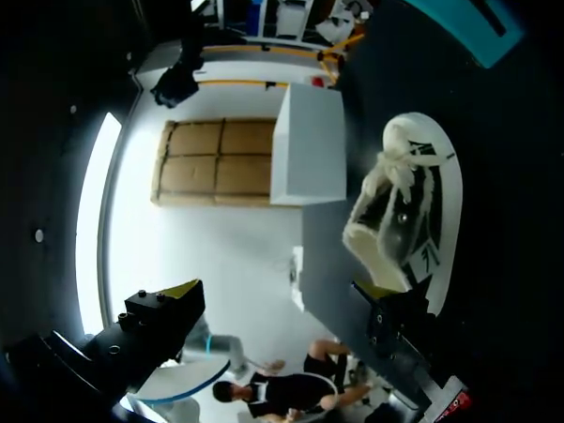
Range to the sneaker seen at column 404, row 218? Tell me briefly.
Depth: 152 millimetres.
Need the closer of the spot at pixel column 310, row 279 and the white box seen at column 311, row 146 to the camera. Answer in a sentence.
The white box seen at column 311, row 146 is the nearer one.
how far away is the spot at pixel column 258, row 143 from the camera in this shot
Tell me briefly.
1603 millimetres from the camera.
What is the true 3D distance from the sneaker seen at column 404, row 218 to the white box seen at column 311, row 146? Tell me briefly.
Straight line: 318 millimetres.
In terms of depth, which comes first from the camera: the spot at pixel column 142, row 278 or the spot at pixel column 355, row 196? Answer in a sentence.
That's the spot at pixel column 355, row 196.
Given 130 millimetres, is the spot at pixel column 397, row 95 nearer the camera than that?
No
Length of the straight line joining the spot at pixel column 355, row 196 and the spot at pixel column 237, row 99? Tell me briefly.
1869 millimetres
